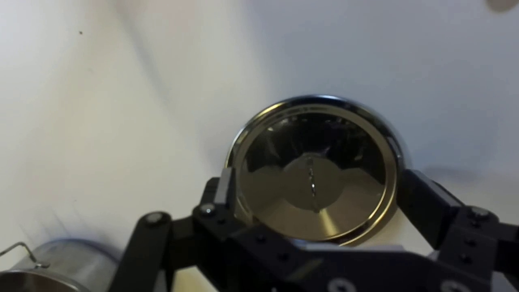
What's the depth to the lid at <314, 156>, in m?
0.166 m
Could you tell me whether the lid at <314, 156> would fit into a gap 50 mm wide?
no
